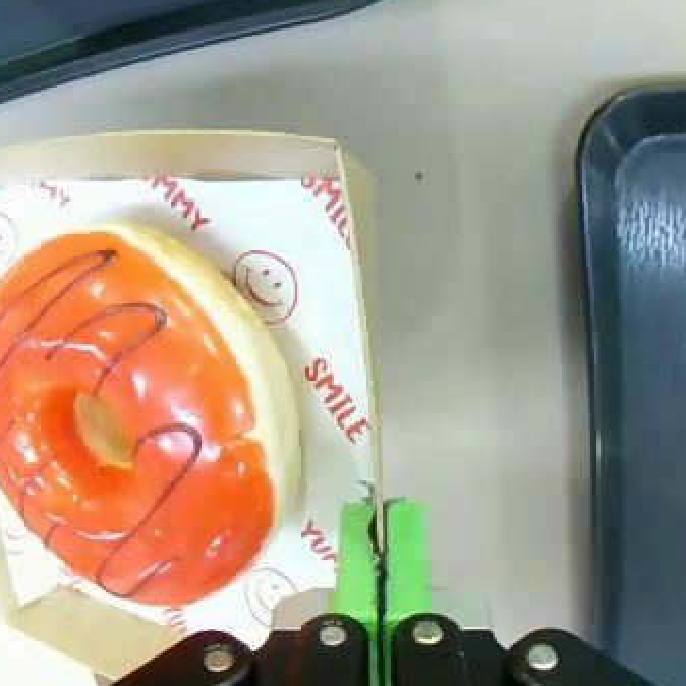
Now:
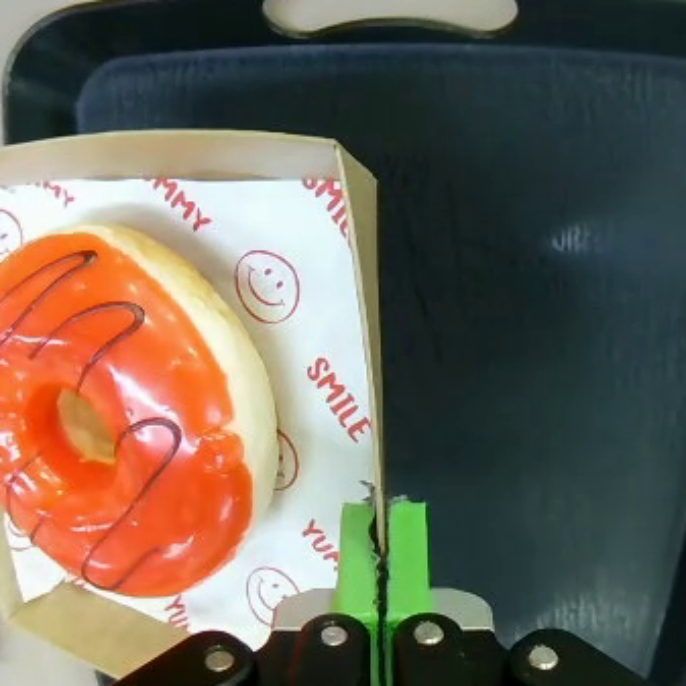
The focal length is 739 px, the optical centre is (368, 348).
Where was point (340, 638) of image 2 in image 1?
on the gripper
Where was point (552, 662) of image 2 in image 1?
on the gripper
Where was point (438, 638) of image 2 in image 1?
on the gripper
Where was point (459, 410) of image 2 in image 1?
out of view
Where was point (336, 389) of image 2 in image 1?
moved
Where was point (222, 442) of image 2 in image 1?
moved
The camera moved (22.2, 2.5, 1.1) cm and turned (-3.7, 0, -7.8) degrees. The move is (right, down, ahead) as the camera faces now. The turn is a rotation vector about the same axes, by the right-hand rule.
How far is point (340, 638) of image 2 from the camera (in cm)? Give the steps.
Match in image 1: it moves with the camera, so can't triangulate
Estimated depth: about 10.1 cm
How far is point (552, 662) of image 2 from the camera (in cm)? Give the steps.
Match in image 1: it moves with the camera, so can't triangulate
Estimated depth: about 9.4 cm
